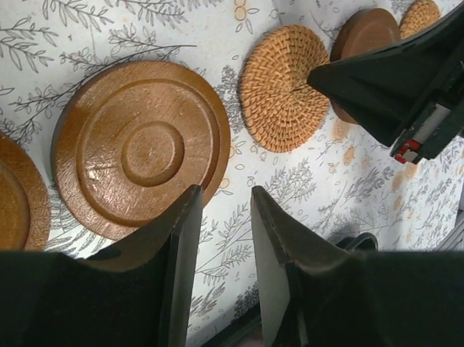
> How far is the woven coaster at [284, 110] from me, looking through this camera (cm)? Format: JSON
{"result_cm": 26}
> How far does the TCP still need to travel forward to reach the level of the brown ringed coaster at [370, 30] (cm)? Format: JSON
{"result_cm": 19}
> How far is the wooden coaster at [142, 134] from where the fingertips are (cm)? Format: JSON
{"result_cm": 7}
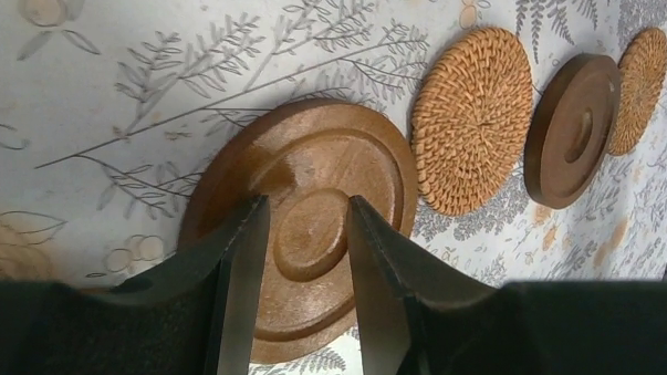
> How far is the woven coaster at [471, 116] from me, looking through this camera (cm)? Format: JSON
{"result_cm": 22}
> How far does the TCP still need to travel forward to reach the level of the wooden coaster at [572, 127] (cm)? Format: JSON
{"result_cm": 11}
